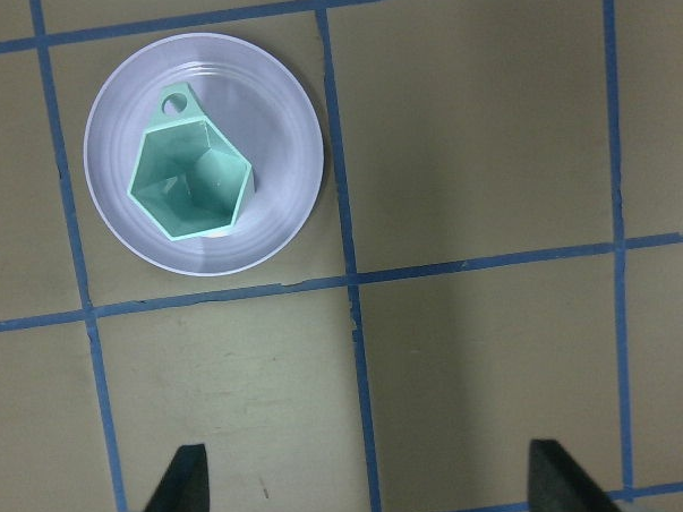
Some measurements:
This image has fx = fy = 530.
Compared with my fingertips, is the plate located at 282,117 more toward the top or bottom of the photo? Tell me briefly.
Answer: The plate located at 282,117 is nearer the top of the photo than the fingertips.
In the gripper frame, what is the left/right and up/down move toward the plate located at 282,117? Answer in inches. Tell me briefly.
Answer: The gripper should go 2.0 inches left and 5.9 inches up.
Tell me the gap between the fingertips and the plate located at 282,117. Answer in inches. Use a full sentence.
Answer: The gap from the gripper tips to the plate located at 282,117 is around 13.7 inches.
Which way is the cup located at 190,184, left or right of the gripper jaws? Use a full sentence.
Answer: The lateral correction needed for the cup located at 190,184 is to the left.
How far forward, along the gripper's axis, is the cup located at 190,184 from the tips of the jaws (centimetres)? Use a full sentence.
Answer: In the pointing direction, the distance still to close between the jaws and the cup located at 190,184 is 31.2 centimetres.
